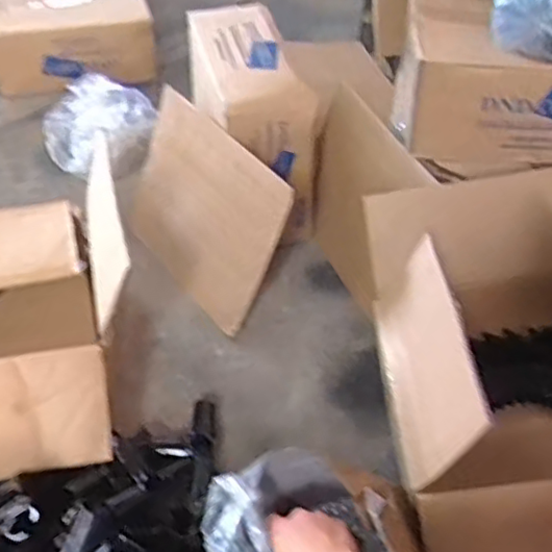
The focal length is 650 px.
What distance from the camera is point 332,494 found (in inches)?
29.80

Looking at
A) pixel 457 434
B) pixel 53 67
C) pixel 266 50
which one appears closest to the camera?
pixel 457 434

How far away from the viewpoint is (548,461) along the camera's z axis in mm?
820

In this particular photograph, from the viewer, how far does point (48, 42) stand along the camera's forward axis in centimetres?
139.9

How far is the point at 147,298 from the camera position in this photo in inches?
41.16

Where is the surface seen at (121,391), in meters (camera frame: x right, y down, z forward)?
(-0.209, 0.156, 0.900)

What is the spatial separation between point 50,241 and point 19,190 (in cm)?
33.1

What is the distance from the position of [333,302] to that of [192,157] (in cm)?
31.6

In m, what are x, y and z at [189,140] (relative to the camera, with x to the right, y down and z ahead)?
(-0.132, -0.210, 0.996)

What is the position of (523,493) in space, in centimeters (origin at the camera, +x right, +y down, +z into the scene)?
(25.8, 22.6, 66.9)

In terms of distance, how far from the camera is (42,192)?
1.22 metres

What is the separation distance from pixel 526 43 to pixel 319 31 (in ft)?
3.04

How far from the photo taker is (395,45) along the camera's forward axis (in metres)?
1.09

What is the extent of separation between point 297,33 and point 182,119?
0.79 metres

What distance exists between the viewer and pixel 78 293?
96.7 centimetres

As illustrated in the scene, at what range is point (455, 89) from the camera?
2.579 ft

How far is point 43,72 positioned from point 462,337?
3.614 ft

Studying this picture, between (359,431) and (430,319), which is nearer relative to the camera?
(430,319)

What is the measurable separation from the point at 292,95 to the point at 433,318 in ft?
1.34

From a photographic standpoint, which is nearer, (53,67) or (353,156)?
(353,156)

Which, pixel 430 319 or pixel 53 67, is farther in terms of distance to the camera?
pixel 53 67

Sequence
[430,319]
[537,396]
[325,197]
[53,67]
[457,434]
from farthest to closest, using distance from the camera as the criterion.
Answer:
[53,67], [325,197], [537,396], [430,319], [457,434]

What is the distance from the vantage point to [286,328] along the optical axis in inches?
39.03
